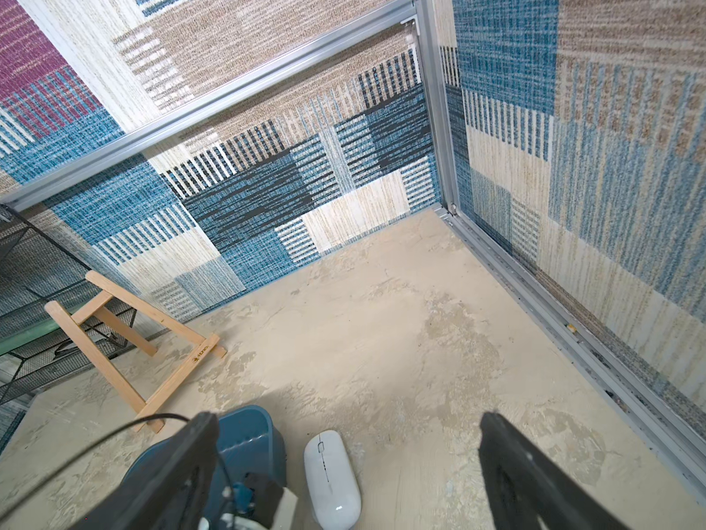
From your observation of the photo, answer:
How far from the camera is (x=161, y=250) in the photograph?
0.68 metres

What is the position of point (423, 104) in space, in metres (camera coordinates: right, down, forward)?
(0.149, -0.316, 0.629)

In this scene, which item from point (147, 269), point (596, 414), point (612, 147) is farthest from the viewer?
point (147, 269)

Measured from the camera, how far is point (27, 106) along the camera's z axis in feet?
1.57

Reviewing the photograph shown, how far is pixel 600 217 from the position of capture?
0.36m

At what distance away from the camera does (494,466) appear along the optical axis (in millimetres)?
88

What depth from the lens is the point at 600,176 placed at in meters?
0.34

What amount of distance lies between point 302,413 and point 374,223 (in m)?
0.45

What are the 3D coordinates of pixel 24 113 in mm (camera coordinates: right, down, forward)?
(-548, -234, 482)

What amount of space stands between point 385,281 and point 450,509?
359mm

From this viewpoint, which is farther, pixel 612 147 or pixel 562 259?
pixel 562 259

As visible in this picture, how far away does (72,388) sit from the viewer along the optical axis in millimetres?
735

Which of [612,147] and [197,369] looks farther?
[197,369]

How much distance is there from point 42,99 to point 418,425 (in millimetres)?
759

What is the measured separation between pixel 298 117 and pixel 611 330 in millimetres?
613

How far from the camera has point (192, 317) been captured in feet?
2.58

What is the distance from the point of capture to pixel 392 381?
46.6 centimetres

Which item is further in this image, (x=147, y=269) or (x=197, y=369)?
(x=147, y=269)

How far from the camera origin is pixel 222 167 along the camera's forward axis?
60.9 cm

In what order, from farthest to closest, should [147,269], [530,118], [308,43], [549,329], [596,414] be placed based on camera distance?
1. [147,269]
2. [308,43]
3. [549,329]
4. [530,118]
5. [596,414]

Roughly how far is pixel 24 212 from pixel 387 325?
72.4 centimetres

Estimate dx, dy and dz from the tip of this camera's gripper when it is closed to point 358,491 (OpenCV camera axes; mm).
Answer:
(8, 211, 274)

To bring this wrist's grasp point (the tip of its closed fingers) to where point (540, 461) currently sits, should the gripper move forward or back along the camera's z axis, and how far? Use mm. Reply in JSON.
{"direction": "back", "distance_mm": 22}

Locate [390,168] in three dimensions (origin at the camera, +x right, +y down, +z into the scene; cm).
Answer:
(8.7, -21.0, 69.0)

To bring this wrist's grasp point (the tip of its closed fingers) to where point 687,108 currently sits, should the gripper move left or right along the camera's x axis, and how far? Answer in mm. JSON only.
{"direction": "right", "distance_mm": 266}

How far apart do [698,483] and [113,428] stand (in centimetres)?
88.4

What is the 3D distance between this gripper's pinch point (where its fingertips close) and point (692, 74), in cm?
34.2
